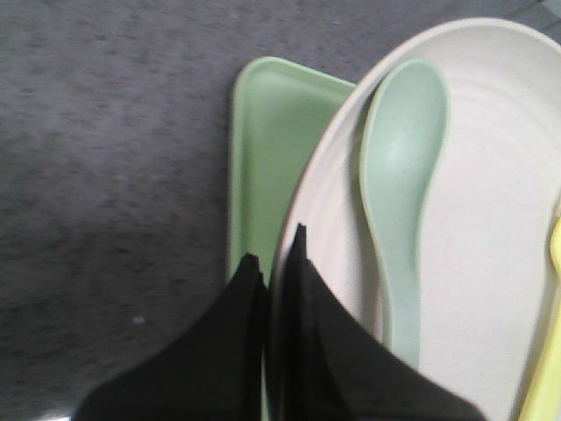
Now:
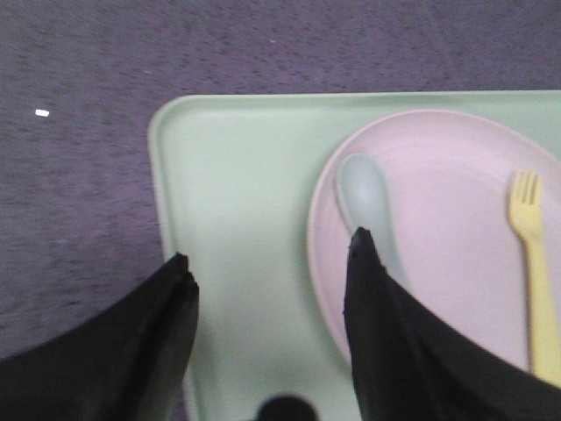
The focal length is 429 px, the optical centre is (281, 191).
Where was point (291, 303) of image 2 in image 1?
hidden
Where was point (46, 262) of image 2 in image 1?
[109, 198]
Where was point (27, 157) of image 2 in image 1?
[96, 67]
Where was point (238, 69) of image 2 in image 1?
[306, 41]
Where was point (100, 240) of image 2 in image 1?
[166, 187]
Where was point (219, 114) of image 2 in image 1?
[288, 84]
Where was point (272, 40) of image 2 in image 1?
[336, 22]
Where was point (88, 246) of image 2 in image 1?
[155, 190]
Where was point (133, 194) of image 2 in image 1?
[202, 144]
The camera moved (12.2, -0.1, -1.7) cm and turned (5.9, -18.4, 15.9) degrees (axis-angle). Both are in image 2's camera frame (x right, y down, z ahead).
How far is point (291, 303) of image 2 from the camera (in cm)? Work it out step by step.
Same point in image 1: hidden, so can't triangulate
Depth by eye ~ 25.4 cm
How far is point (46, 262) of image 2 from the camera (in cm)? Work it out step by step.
Same point in image 1: (109, 198)
Lens distortion: small
Without the rotation = (109, 198) rotated by (-5.9, 18.4, -15.9) degrees = (266, 266)
Disparity in x = 266 - 46 = 220 px
Pixels from centre = 266 - 281 = -15 px
Depth = (focal length * move right - pixels from centre * move ahead) / disparity = (429 * 12.2 - (-15) * (-1.7)) / 220 = (5233.8 - 25.5) / 220 = 5208.3 / 220 = 23.7 cm
